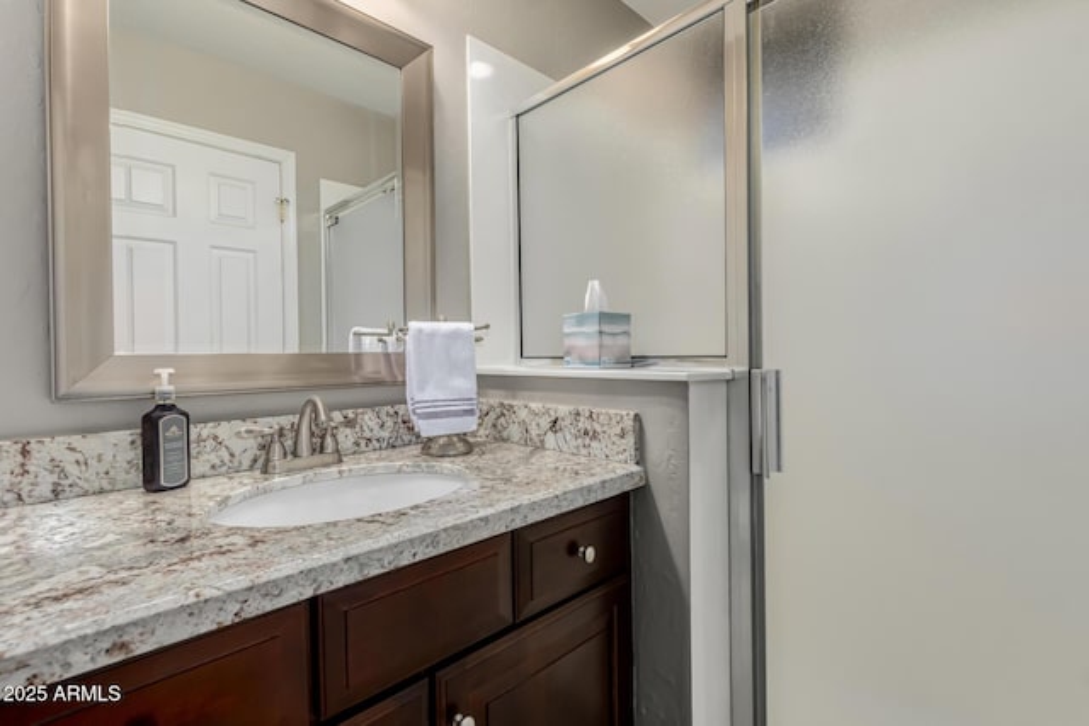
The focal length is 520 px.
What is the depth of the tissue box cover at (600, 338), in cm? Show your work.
Opposite edges: (562, 338), (631, 338)
Physical size ≈ 15.7 cm
Size in the image = 631 - 562 = 69 px
Distance = focal length · physical size / size in the image = 520 · 15.7 / 69 = 118.3 cm
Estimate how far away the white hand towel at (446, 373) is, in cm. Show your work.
Opposite edges: (437, 321), (441, 436)
Physical size ≈ 25.2 cm
Size in the image = √((441 - 437)² + (436 - 321)²) = 115 px
Distance = focal length · physical size / size in the image = 520 · 25.2 / 115 = 113.9 cm
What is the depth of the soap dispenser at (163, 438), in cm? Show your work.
Opposite edges: (166, 367), (165, 491)
Physical size ≈ 20.9 cm
Size in the image = √((166 - 165)² + (491 - 367)²) = 124 px
Distance = focal length · physical size / size in the image = 520 · 20.9 / 124 = 87.6 cm
